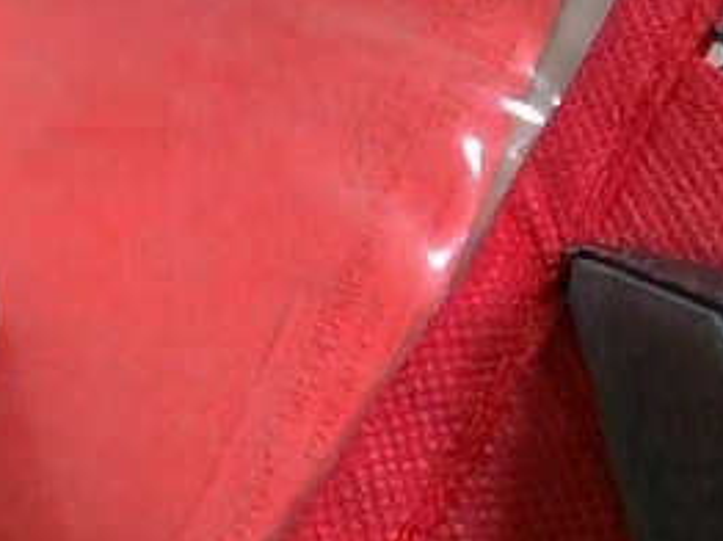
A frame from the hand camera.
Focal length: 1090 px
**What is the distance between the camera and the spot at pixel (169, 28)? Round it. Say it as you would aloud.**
thirteen centimetres

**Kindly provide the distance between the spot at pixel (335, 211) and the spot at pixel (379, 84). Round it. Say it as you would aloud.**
two centimetres

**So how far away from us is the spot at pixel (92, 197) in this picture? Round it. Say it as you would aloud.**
twelve centimetres

